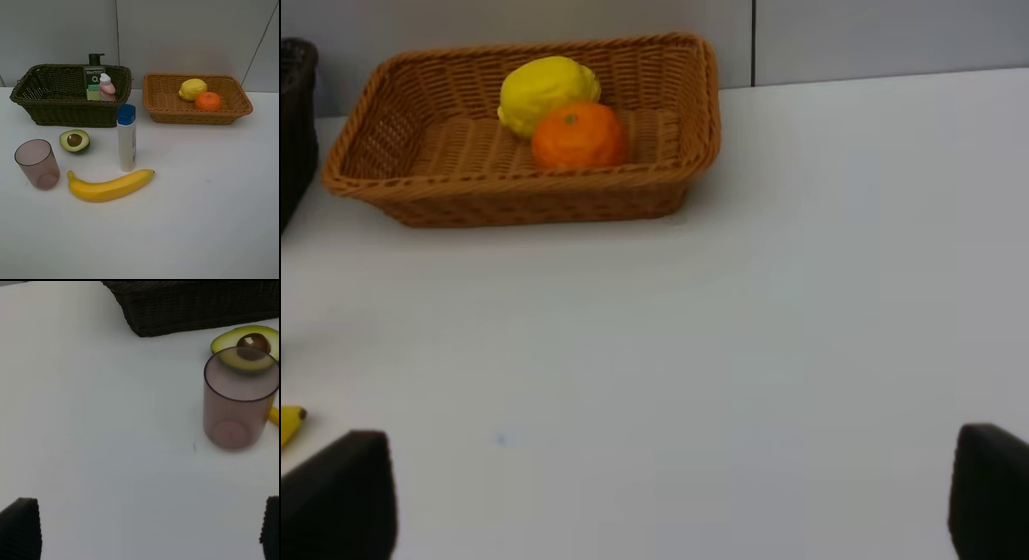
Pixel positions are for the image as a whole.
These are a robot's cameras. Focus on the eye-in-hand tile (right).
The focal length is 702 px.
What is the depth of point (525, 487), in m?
0.41
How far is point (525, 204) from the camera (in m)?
0.54
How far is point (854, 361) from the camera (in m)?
0.45
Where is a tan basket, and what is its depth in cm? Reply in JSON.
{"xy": [420, 192], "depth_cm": 51.0}
